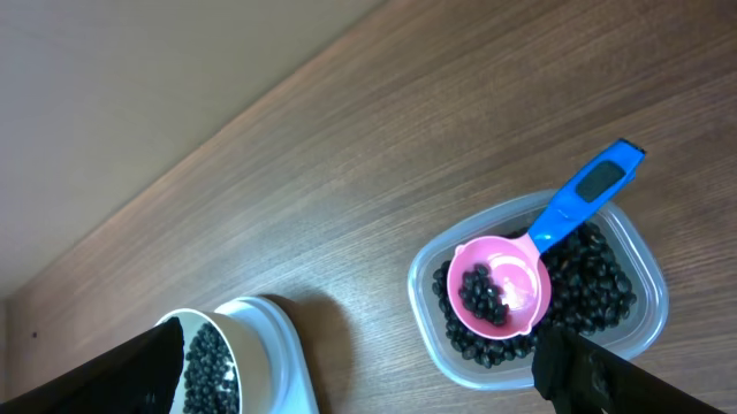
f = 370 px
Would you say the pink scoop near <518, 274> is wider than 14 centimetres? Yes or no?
No
